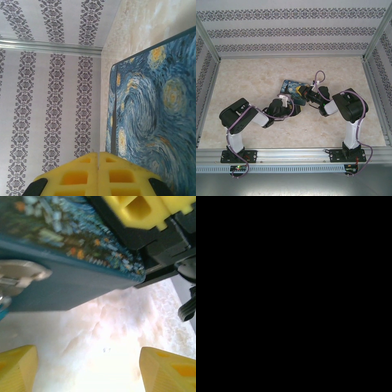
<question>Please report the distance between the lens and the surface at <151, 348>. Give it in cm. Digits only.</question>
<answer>8.9</answer>
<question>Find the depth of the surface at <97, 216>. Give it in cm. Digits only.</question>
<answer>7.9</answer>
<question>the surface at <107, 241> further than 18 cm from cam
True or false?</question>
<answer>False</answer>
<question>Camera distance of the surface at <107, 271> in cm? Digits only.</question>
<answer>7.3</answer>
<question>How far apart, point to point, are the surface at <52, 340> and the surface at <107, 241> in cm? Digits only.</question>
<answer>8.6</answer>
